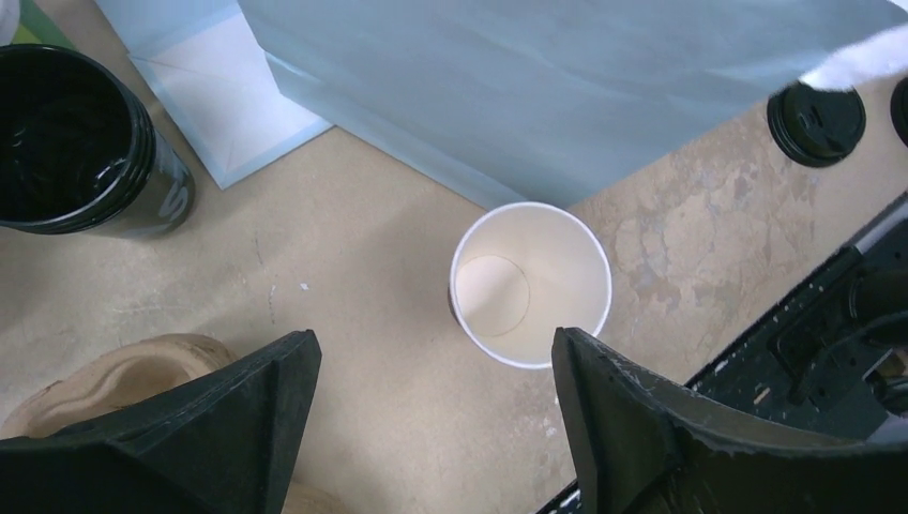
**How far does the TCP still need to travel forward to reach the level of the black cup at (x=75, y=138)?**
~6.1 in.

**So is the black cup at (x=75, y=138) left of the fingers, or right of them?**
Left.

